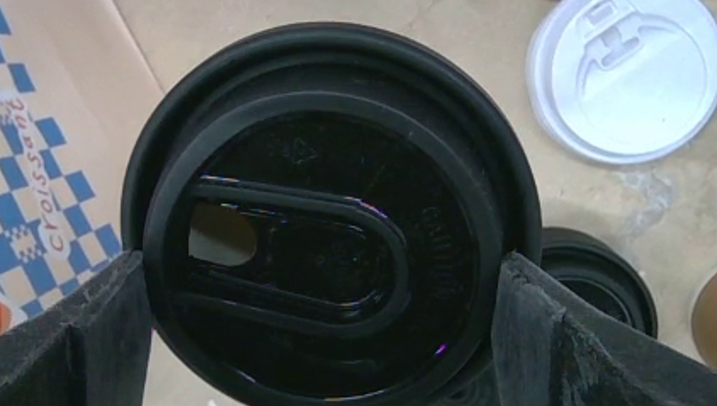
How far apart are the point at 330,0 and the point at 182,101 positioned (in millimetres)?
239

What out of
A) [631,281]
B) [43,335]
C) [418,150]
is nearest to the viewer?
[43,335]

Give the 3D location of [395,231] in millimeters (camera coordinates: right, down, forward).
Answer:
(7, 5, 140)

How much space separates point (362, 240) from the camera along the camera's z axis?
14.3 cm

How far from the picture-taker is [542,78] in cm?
35.3

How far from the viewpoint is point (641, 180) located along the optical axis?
1.225ft

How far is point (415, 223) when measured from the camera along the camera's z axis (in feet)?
0.46

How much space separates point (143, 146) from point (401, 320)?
63 mm

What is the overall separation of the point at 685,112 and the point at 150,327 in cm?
29.0

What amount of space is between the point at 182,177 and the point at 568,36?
0.823ft

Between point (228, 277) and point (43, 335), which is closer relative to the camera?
point (43, 335)

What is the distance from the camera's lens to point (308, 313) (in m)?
0.15

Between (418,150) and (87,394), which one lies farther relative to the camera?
(418,150)

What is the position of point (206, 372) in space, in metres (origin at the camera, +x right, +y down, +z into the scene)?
(-0.031, 0.035, 0.151)

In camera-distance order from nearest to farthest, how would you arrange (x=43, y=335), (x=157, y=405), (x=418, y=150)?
(x=43, y=335) < (x=418, y=150) < (x=157, y=405)

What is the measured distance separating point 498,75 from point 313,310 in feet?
0.82

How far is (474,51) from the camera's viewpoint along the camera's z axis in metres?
0.37

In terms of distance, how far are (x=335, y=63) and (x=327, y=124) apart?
14 millimetres

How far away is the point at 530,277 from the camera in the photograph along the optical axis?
127 mm

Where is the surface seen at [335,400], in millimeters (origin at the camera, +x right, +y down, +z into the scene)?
(-5, 40, 152)

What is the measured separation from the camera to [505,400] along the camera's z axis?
0.437 feet

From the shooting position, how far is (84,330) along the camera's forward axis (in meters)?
0.10
